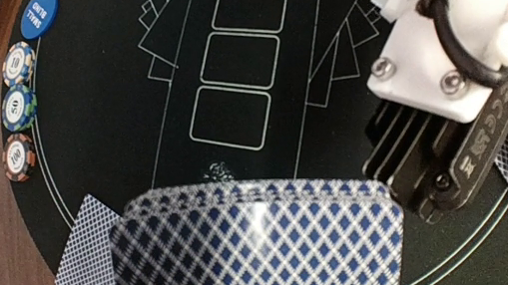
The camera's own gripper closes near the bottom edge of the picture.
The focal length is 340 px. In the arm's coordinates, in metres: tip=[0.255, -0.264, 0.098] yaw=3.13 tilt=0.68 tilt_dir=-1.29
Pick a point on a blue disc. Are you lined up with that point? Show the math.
Blue disc: pixel (39, 16)
Going straight down, the gripper lands at: (268, 282)
Offset right in the picture ≈ -0.226 m
Offset up in the picture ≈ 0.164 m
Picture right, in the arm's axes = (cos(yaw), sin(yaw)) = (cos(3.13), sin(3.13)) = (-1.000, 0.012)
Picture up, in the arm's axes = (-sin(yaw), cos(yaw)) = (-0.012, -1.000)
Move = offset right × picture right + offset up × picture up = -0.226 × (-1.000, 0.012) + 0.164 × (-0.012, -1.000) = (0.224, -0.167) m
New position = tip + move = (0.255, -0.264) + (0.224, -0.167) = (0.479, -0.431) m
Length of the move = √(0.224² + (-0.167)²) = 0.279 m
Lined up (within 0.02 m)? 0.279 ≥ 0.02, so no
